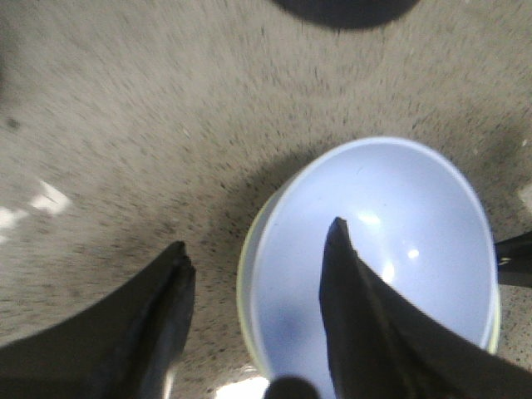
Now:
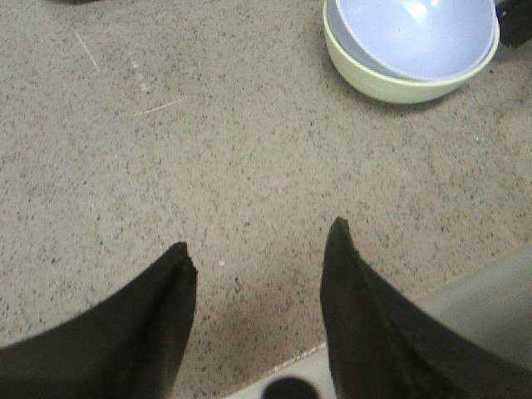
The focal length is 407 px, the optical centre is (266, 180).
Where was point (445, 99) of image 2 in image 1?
hidden
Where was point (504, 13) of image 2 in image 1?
[506, 260]
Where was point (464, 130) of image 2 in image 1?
out of view
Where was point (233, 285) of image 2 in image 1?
out of view
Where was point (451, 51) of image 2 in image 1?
hidden
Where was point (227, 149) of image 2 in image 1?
out of view
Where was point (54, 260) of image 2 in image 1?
out of view
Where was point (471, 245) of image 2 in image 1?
out of view
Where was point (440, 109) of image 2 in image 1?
hidden
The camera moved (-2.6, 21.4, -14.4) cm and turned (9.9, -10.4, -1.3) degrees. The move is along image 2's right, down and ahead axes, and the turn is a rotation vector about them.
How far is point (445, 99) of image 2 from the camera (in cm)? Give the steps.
In image 1: hidden, so can't triangulate
Depth ≈ 34.9 cm
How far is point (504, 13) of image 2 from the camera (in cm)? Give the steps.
In image 1: (506, 260)
Lens distortion: small
Without the rotation = (506, 260) rotated by (-9.9, 10.4, 1.3) degrees = (634, 362)
Disparity in y = 362 - 13 = 349 px
Pixels from centre = 362 - 180 = 182 px
Depth = (focal length * move down - pixels from centre * move ahead) / disparity = (407 * 21.4 - 182 * (-14.4)) / 349 = (8709.8 - (-2620.8)) / 349 = 11330.6 / 349 = 32.5 cm
